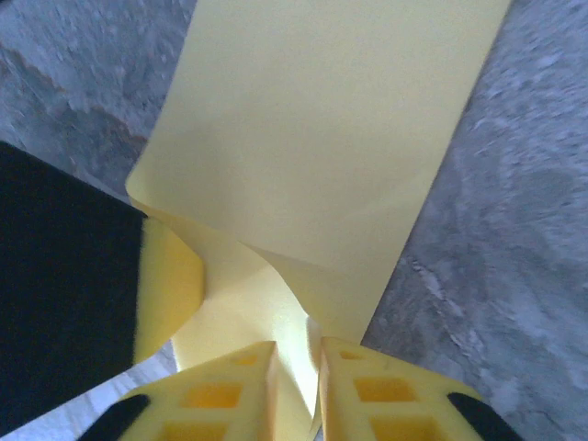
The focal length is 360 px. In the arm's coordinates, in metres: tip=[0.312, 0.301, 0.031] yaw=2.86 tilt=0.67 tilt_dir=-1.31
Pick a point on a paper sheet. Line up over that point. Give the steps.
Paper sheet: pixel (299, 142)
Where the gripper would land: (315, 346)
Gap right in the picture ≈ -0.003 m
Gap up in the picture ≈ 0.062 m
Picture right, in the arm's axes = (cos(yaw), sin(yaw)) = (cos(2.86), sin(2.86)) = (-0.961, 0.278)
Picture up, in the arm's axes = (-sin(yaw), cos(yaw)) = (-0.278, -0.961)
Move = gap right × picture right + gap up × picture up = -0.003 × (-0.961, 0.278) + 0.062 × (-0.278, -0.961) = (-0.014, -0.060) m
Target = tip + move = (0.312, 0.301) + (-0.014, -0.060) = (0.298, 0.241) m
Distance to move = √((-0.014)² + (-0.060)²) = 0.062 m
Already lined up (within 0.02 m)? 0.062 ≥ 0.02, so no
